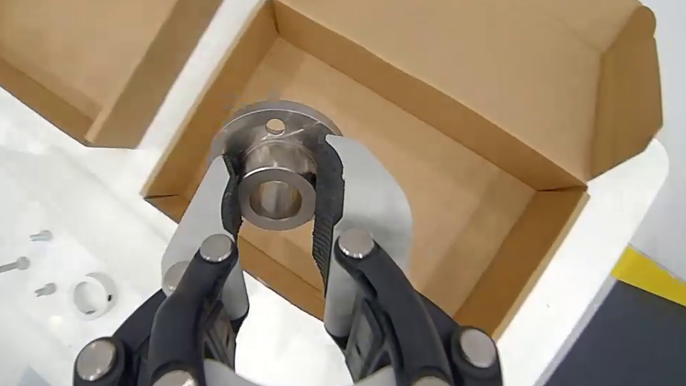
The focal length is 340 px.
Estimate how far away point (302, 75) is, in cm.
36.3
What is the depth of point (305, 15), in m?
0.30
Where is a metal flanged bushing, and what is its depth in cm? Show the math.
Location: (270, 140)
Endpoints: (249, 221), (288, 102)
Size in the image = √((288 - 249)² + (221 - 102)²) = 125 px
Real size ≈ 5.0 cm
Depth = focal length · real size / size in the image = 340 · 5.0 / 125 = 13.6 cm
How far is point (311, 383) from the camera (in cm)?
35.7
